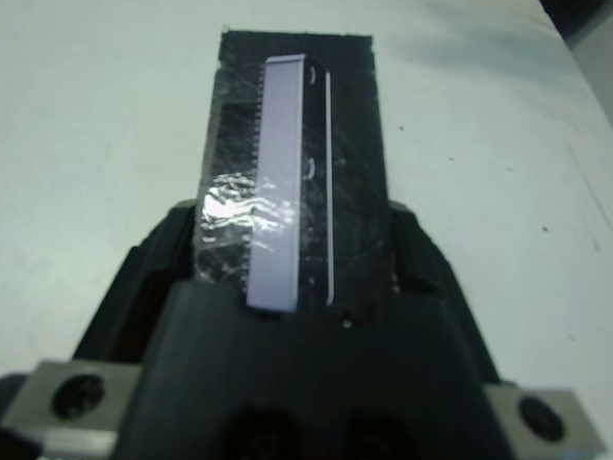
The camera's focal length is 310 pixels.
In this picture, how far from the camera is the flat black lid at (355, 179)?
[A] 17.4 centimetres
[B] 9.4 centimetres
[B] 9.4 centimetres
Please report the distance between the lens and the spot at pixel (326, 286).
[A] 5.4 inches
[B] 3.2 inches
[B] 3.2 inches
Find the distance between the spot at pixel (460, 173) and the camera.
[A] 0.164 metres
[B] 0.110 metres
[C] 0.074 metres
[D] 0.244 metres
[A] 0.164 metres
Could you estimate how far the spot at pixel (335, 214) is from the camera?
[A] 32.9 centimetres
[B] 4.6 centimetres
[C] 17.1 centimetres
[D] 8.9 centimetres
[D] 8.9 centimetres
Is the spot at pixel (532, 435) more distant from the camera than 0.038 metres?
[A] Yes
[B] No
[A] Yes
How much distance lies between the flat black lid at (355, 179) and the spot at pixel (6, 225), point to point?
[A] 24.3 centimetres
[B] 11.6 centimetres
[B] 11.6 centimetres
